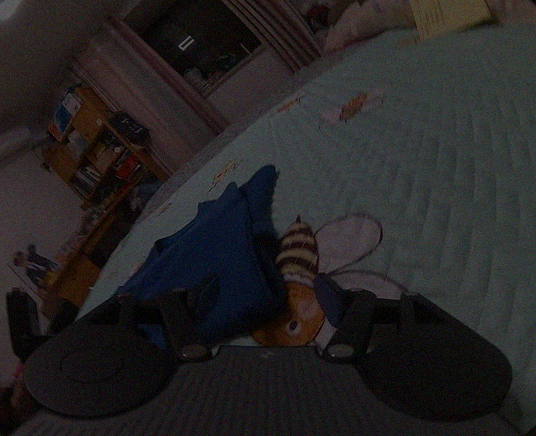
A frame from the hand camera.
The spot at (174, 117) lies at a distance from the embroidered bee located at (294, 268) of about 2.51 m.
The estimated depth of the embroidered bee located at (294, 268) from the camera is 0.18 m.
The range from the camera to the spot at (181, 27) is 2.32 m.
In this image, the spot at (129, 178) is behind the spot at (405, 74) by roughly 1.92 m.
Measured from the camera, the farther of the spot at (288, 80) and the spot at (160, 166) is the spot at (160, 166).
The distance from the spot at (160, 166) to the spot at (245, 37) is 1.71 m.
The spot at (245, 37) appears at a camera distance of 2.25 m.
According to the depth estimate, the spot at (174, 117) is 2.25 m from the camera.
